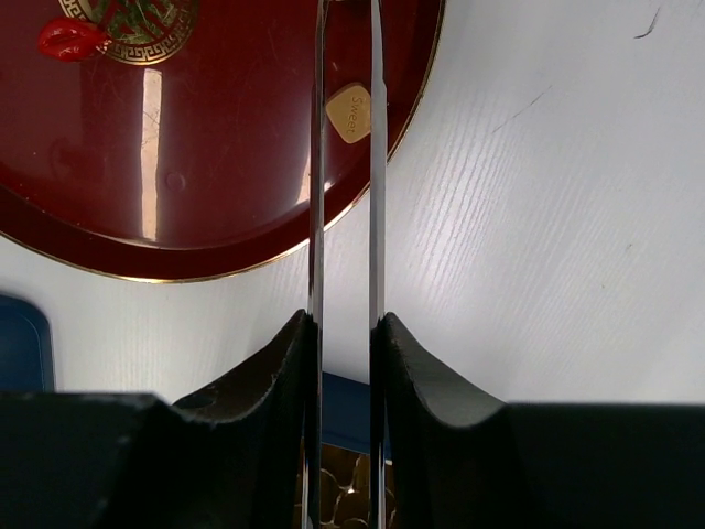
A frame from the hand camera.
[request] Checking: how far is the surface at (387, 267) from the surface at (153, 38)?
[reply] 18 centimetres
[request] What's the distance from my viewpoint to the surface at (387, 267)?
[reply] 27 centimetres
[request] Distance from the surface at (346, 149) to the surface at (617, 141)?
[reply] 15 centimetres
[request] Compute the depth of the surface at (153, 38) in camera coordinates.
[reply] 21 centimetres
